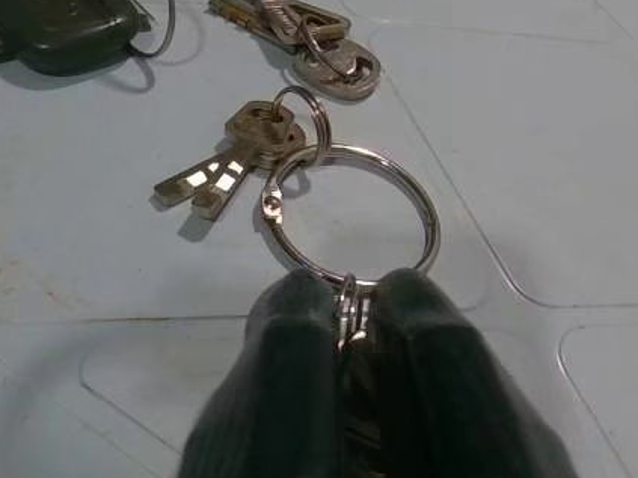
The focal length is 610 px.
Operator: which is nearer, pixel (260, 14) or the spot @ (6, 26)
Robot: spot @ (6, 26)
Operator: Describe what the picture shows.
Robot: Two dark gripper fingers hold small metal rings attached to a large silver ring with keys, on a pale surface with more keys and a dark green object near the top.
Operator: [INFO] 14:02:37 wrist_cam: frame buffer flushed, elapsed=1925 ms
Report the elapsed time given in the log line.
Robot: 1925 ms
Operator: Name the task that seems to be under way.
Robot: Picking up or handling keys on a ring
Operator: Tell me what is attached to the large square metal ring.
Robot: The large metal ring is round, not square, and it has small rings with keys attached.
